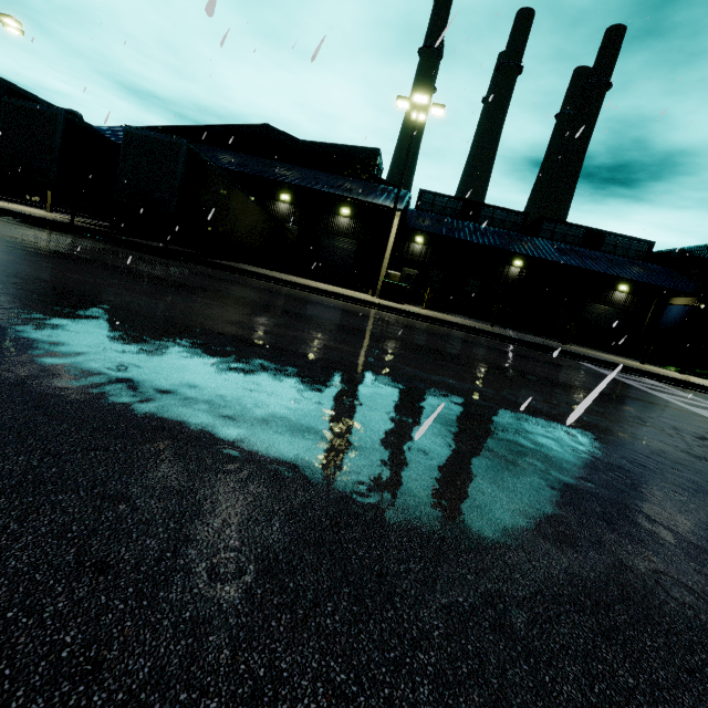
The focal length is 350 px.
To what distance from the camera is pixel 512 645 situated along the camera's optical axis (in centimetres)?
134

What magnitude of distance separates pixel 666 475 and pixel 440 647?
373 centimetres

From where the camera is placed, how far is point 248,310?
7207 mm

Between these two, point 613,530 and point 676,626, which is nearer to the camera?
point 676,626

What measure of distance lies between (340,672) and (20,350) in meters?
3.28

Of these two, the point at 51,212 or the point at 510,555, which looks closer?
the point at 510,555

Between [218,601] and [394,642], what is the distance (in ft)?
2.08

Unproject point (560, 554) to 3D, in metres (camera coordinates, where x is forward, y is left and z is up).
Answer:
(1.94, -1.13, -1.10)

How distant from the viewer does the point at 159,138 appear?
13.6 metres

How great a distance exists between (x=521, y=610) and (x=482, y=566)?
0.23m

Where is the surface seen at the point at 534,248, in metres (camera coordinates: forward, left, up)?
(28.81, -14.72, 8.60)

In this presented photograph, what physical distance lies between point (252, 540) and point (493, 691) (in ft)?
3.33

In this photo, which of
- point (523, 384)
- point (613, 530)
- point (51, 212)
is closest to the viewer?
point (613, 530)

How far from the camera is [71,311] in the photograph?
4.17 meters

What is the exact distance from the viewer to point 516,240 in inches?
1176

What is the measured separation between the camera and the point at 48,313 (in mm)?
3879

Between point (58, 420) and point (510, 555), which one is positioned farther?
point (58, 420)

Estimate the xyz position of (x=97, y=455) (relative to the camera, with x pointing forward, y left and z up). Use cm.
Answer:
(182, 132, -52)

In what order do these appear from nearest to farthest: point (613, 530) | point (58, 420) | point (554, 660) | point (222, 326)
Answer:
point (554, 660) < point (58, 420) < point (613, 530) < point (222, 326)

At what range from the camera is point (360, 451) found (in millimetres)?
2531

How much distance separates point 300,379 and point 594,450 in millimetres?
3260

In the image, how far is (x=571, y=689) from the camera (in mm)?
1231

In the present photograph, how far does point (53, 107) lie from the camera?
13.8 meters
